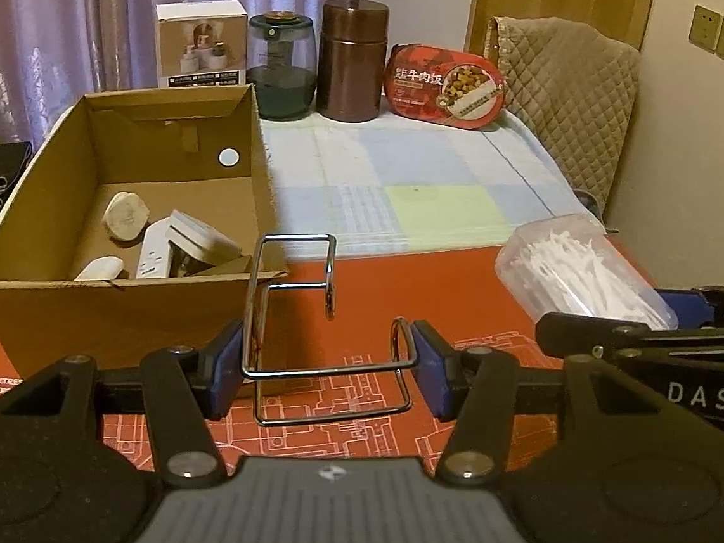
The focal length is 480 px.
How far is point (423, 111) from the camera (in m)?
0.806
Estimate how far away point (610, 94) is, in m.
0.917
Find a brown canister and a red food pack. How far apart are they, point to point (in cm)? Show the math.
Brown canister: pixel (352, 41), depth ~ 72.1 cm
Red food pack: pixel (433, 84), depth ~ 78.7 cm
Gap in the image plane ~ 15.1 cm
Depth gap = 78.7 - 72.1 = 6.6 cm
Total distance = sqrt(gap in the image plane**2 + depth gap**2) = sqrt(15.1**2 + 6.6**2) = 16.5 cm
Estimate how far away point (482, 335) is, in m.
0.424
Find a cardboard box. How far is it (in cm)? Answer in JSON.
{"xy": [190, 30], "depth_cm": 63.3}
